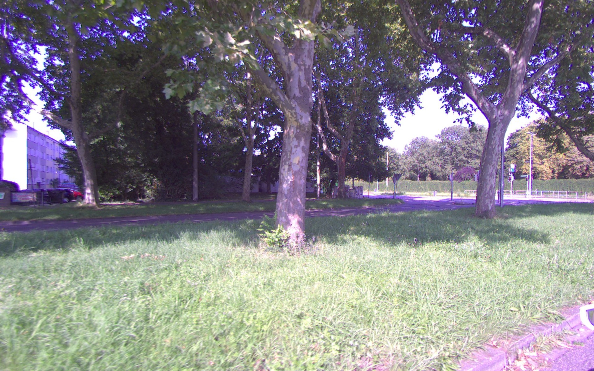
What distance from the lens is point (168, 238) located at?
22.1 ft

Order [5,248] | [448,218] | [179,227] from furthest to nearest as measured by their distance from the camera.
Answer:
[448,218] > [179,227] > [5,248]

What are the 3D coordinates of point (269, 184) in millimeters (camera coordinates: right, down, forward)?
(-4454, -499, 46214)

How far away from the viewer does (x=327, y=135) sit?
35.7m

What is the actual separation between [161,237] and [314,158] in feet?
94.4

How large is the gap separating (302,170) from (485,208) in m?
9.95

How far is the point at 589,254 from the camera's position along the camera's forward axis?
17.7ft

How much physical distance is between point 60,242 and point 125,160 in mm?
21903

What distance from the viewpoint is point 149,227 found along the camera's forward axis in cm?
798

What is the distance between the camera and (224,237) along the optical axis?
262 inches

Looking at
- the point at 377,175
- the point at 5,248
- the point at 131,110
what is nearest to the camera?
the point at 5,248

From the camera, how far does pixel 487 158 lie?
11.9 meters

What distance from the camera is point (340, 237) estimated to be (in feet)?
22.7

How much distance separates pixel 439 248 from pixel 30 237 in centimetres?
853

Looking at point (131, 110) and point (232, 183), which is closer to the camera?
point (131, 110)

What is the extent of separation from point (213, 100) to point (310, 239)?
3629mm

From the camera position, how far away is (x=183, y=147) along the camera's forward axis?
2725 cm

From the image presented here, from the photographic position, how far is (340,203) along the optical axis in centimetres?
2333

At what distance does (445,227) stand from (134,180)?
79.9 feet

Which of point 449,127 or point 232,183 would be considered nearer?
point 232,183

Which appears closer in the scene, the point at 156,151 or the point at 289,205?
the point at 289,205

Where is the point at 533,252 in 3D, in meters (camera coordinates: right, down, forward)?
(3.97, 1.05, 5.16)

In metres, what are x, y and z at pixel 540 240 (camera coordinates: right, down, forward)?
(5.39, 1.13, 6.79)
